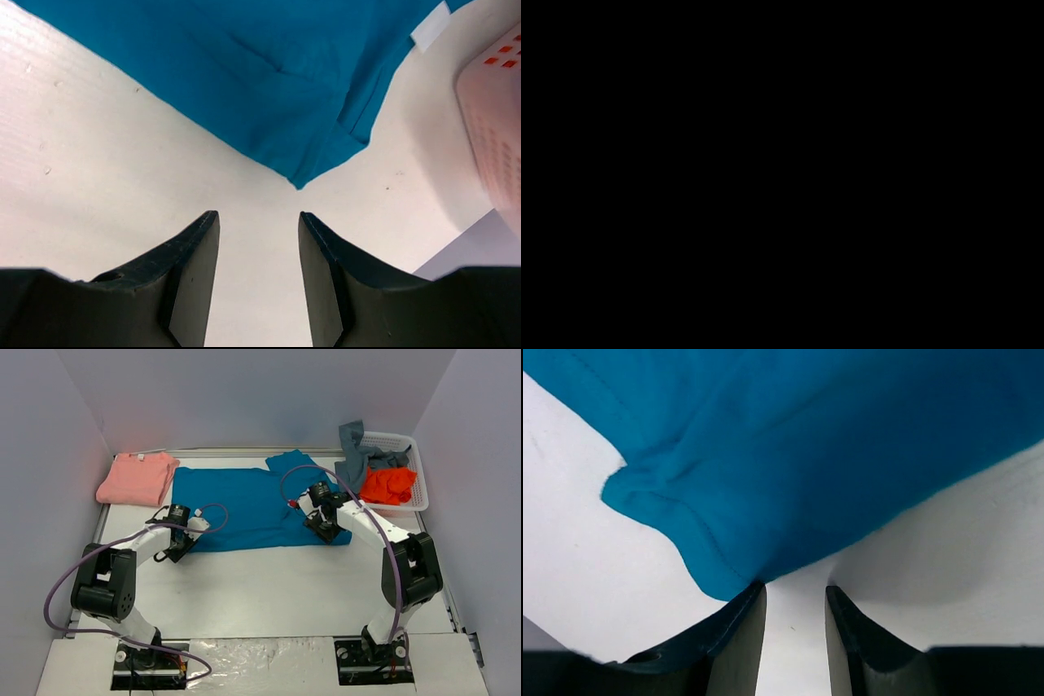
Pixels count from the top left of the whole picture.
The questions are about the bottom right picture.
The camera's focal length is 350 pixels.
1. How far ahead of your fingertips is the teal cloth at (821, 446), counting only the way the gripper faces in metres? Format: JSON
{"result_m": 0.010}
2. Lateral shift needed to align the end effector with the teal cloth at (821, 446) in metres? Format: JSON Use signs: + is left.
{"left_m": -0.009}
